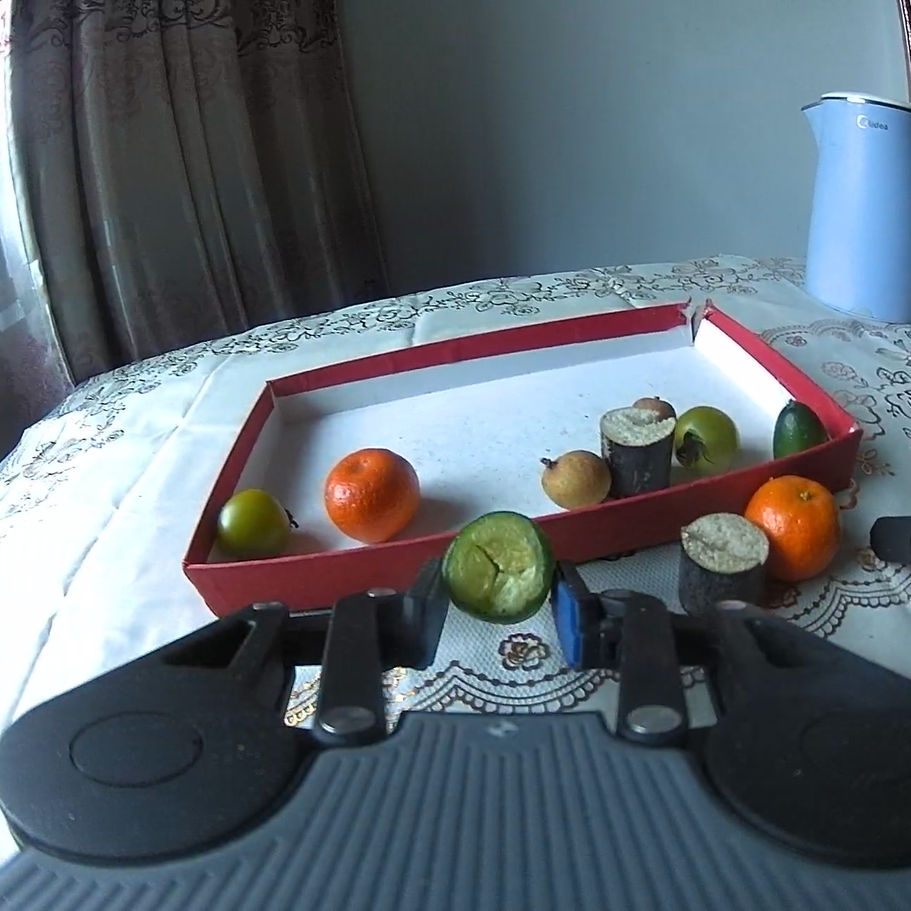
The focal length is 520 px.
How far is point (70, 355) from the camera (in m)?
0.533
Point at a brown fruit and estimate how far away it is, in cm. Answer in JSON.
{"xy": [577, 478], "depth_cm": 22.4}
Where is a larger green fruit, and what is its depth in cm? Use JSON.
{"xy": [799, 428], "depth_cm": 21.8}
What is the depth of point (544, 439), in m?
0.292
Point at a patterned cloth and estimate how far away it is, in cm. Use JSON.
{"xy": [71, 542], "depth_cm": 25.2}
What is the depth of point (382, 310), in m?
0.540
